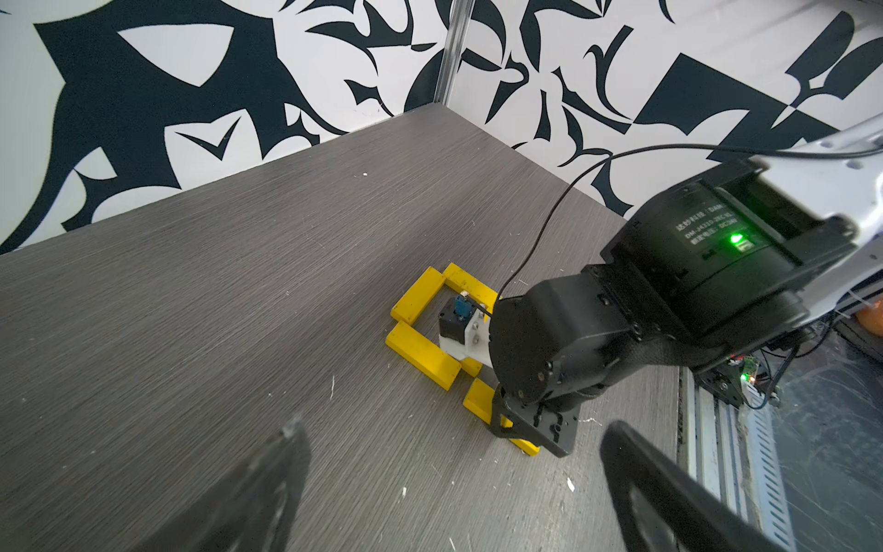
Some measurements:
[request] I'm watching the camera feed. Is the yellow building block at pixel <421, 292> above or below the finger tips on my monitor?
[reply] above
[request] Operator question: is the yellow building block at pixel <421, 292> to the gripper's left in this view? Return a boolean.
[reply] true
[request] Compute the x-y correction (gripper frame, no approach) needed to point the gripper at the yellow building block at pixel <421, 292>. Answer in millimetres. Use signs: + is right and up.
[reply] -35, -124
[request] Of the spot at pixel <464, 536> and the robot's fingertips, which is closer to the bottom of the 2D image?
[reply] the spot at pixel <464, 536>
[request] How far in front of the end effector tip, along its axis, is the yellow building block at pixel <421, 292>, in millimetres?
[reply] 287
